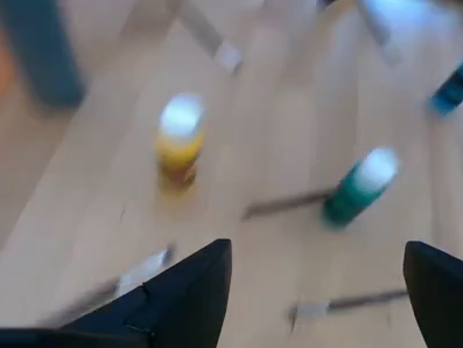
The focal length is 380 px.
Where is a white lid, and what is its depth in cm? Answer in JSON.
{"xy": [376, 173], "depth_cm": 30.1}
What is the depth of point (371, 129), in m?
0.446
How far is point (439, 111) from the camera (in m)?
0.491
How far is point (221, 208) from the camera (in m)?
0.353
